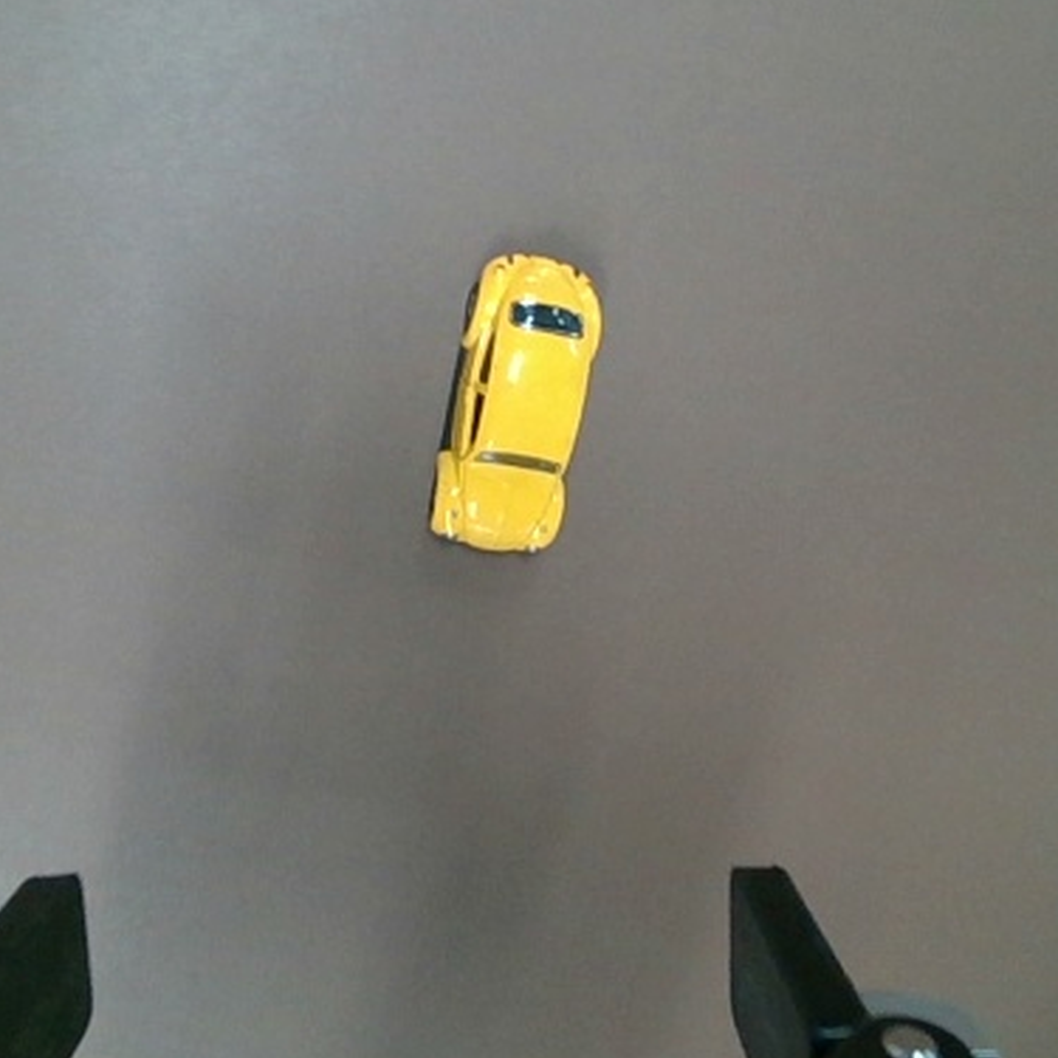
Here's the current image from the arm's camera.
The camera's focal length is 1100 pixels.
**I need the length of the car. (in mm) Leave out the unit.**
106

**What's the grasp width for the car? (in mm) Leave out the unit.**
46

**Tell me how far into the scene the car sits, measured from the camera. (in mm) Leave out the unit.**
376

